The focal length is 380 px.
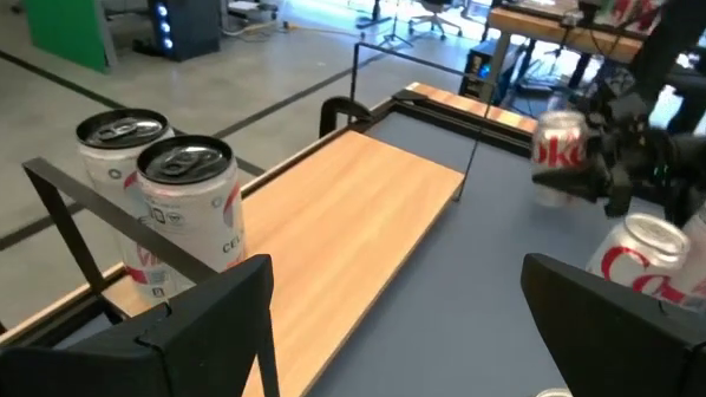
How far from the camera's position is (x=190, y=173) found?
0.762 ft

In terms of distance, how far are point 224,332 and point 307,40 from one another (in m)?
3.962

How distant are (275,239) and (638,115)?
1.491 feet

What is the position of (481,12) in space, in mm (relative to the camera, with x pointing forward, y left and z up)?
(4268, -1444, 2096)

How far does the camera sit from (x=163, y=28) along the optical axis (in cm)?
273.2

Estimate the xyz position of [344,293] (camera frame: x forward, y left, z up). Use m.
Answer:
(0.356, 0.008, -0.089)

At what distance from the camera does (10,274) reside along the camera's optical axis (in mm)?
1331

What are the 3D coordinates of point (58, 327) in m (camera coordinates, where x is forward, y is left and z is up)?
(0.336, 0.259, -0.114)

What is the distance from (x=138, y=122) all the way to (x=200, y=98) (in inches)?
94.63

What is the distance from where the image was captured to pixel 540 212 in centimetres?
57.0

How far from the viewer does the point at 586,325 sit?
78 mm

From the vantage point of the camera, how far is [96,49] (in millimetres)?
2560

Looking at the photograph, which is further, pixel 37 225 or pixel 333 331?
pixel 37 225

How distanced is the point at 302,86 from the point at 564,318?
2.850 m

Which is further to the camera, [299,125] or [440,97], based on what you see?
[299,125]

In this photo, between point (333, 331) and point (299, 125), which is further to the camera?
point (299, 125)

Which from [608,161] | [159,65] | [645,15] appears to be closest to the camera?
[608,161]

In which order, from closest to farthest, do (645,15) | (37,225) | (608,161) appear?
1. (608,161)
2. (37,225)
3. (645,15)

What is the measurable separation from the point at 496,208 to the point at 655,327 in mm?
533

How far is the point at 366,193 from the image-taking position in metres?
0.490

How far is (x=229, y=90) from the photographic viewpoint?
2606mm

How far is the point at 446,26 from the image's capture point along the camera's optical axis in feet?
13.784

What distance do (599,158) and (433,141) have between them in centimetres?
30.5
